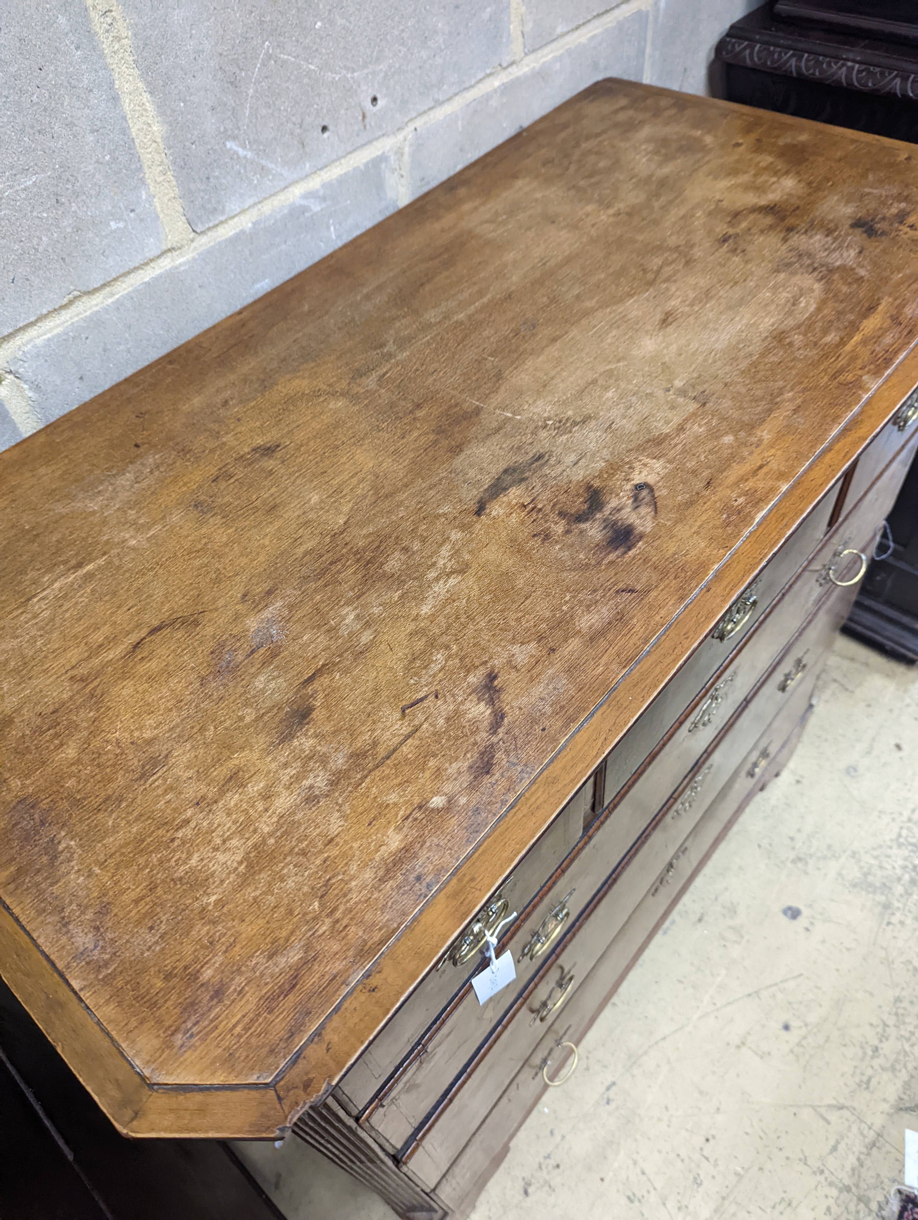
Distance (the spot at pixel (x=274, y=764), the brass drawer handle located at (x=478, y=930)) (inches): 6.8
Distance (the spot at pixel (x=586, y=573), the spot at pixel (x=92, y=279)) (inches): 19.6
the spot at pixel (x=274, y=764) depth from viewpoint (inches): 26.3
